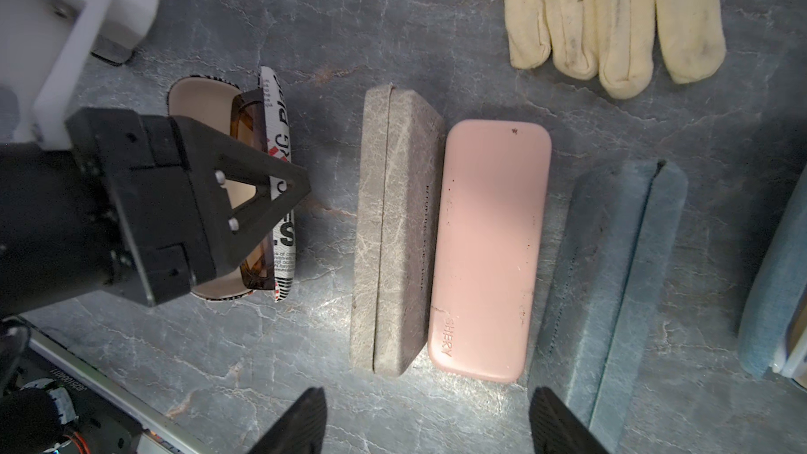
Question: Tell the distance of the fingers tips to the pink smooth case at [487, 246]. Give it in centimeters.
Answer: 12.1 cm.

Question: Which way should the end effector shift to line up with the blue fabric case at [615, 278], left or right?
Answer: Right.

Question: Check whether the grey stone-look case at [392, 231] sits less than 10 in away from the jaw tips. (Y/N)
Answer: Y.

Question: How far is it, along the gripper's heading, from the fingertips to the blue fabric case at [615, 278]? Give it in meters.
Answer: 0.069 m.

